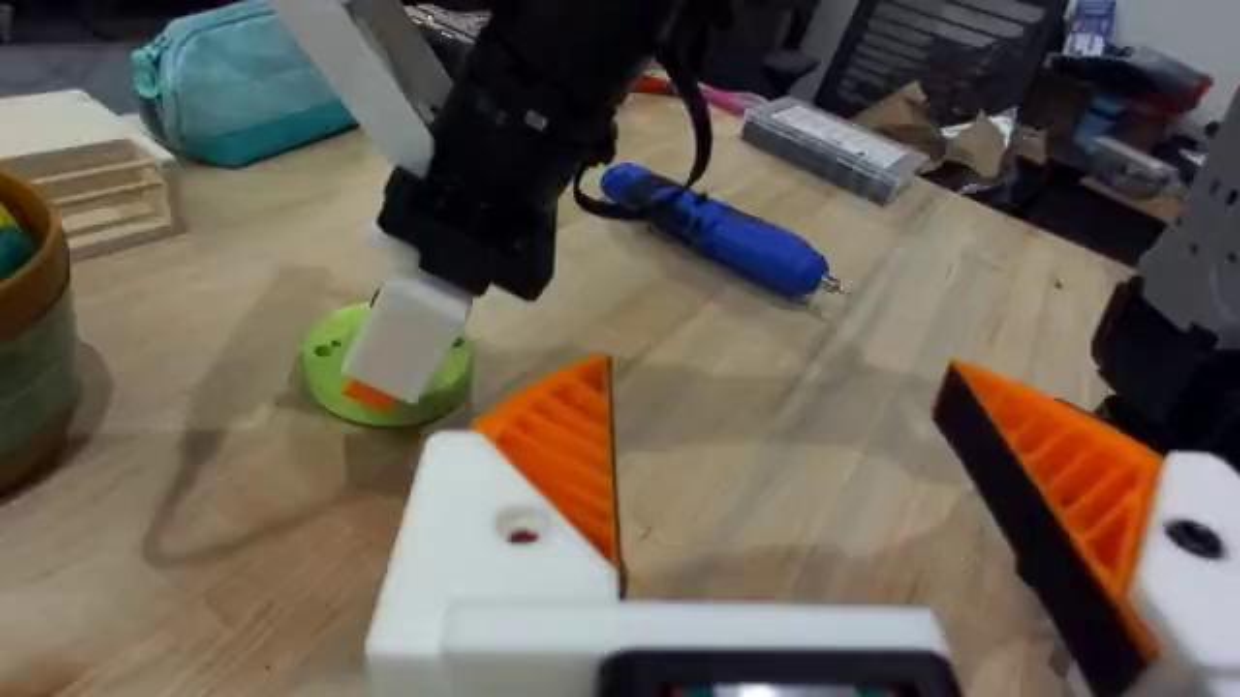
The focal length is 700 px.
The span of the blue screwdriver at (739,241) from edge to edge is 43 mm.
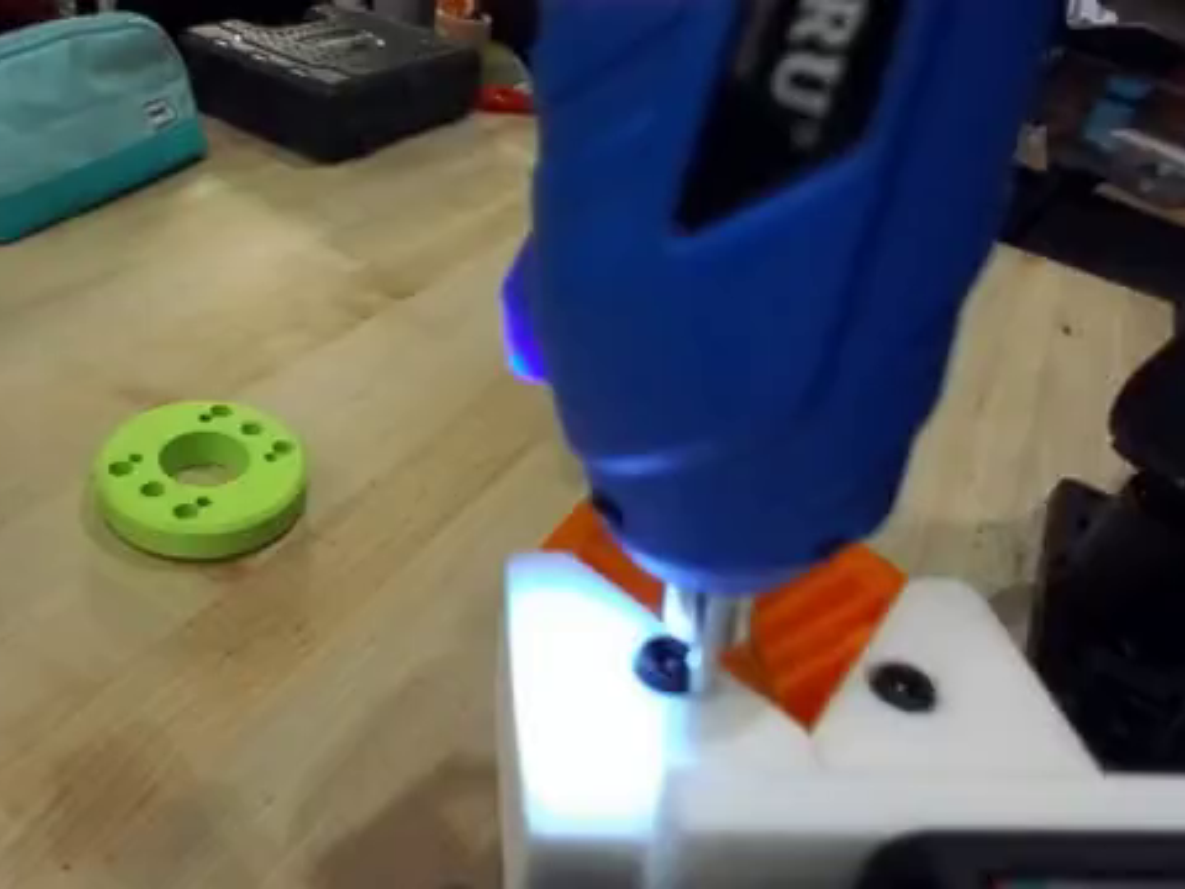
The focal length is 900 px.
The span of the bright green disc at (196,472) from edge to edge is 85 mm.
